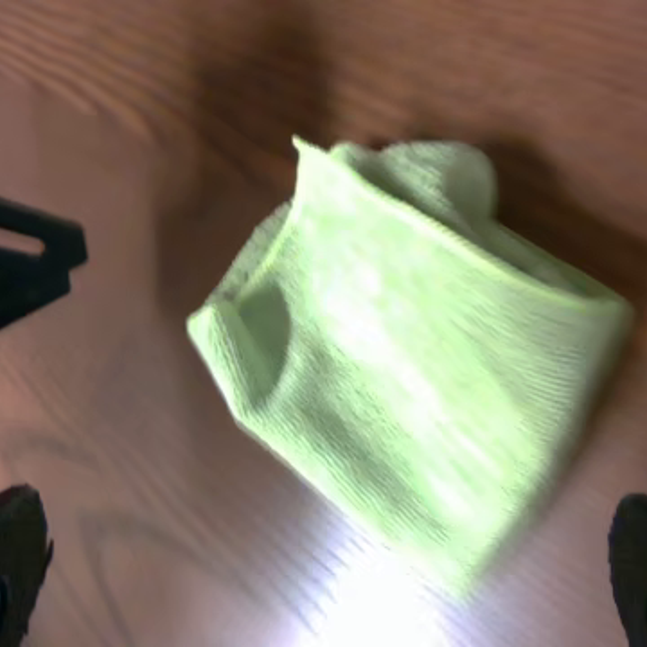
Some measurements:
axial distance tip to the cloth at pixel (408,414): 11.0 cm
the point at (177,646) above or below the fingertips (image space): below
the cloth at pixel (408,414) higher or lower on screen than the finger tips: higher
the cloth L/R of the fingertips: right
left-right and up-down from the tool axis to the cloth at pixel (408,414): right by 3.1 cm and down by 5.0 cm
